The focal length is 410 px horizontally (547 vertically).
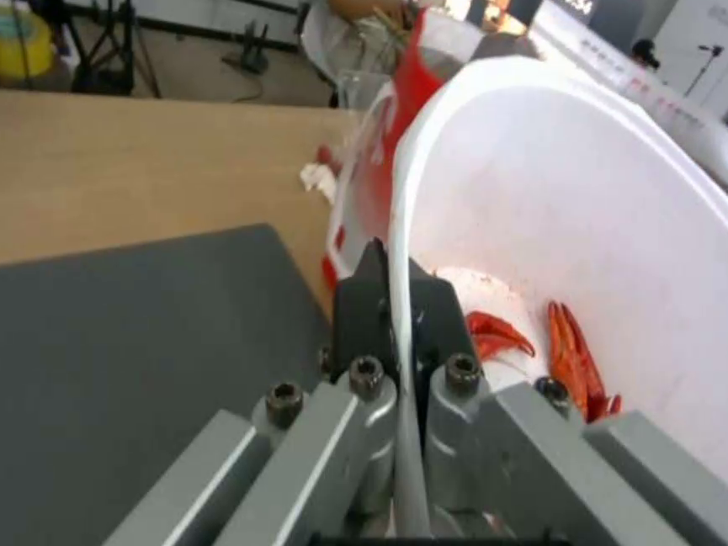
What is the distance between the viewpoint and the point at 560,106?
19.9 cm

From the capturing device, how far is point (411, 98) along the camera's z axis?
1.021ft

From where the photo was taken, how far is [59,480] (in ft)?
0.990

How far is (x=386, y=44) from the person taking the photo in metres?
1.757

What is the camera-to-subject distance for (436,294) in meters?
0.123

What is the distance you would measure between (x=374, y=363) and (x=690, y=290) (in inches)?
7.86

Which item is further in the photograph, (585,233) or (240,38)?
(240,38)

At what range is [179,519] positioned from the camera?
2.54 inches

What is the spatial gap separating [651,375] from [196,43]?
3.138m

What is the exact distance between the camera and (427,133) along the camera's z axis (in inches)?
5.96

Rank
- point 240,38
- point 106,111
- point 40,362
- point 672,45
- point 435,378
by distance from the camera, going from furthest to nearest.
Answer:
point 672,45
point 240,38
point 106,111
point 40,362
point 435,378

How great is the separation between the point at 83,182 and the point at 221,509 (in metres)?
0.536

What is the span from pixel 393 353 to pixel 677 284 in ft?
0.623

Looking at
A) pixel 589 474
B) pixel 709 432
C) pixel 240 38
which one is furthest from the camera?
pixel 240 38

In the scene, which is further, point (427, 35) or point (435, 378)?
point (427, 35)

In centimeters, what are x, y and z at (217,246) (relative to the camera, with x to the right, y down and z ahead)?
(-19.0, -2.6, 52.1)

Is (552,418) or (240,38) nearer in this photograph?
(552,418)

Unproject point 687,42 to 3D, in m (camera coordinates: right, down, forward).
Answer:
(3.468, -1.860, 4.509)

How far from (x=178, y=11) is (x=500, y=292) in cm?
309.0

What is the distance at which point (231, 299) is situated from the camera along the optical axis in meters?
0.481

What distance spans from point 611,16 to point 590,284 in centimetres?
176.9

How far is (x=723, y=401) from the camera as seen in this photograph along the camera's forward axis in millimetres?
203

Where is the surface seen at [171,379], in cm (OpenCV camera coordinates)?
(-18.8, 7.8, 38.9)
